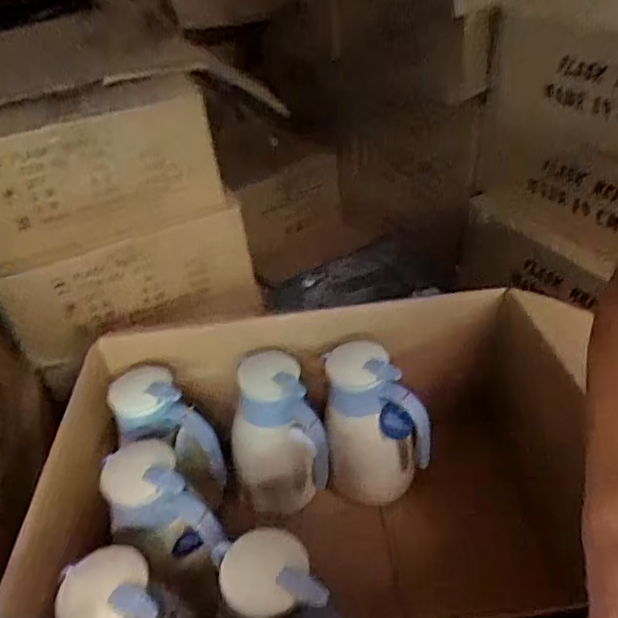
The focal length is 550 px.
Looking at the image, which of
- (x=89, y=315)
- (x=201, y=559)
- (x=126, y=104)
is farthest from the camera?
(x=126, y=104)

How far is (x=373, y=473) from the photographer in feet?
2.790

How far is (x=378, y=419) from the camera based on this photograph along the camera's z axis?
2.549 feet

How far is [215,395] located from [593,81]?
941mm

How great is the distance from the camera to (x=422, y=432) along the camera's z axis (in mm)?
789

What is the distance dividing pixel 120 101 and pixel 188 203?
301 millimetres

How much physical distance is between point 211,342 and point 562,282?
79.6 centimetres

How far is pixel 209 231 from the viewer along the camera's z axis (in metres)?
1.088

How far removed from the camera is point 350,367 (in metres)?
0.803

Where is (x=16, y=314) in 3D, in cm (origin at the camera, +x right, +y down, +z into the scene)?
(-51.9, 1.0, 98.4)

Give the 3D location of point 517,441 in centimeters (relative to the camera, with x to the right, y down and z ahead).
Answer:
(39.0, 24.9, 103.8)

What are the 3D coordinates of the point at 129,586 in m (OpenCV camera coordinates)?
(-0.175, 0.270, 0.540)

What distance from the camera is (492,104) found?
1399 mm

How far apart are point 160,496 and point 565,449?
77.5cm

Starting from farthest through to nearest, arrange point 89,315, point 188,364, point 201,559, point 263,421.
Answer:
point 89,315 → point 188,364 → point 263,421 → point 201,559

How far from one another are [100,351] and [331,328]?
34.9cm

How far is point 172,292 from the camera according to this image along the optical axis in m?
1.084

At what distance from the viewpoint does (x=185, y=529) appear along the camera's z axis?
2.135ft

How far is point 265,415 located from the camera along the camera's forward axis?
0.777m

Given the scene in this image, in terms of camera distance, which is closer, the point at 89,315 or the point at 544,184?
the point at 89,315

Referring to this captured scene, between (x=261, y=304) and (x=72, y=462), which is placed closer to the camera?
(x=72, y=462)

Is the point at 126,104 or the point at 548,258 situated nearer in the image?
the point at 126,104

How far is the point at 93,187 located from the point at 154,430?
0.432m
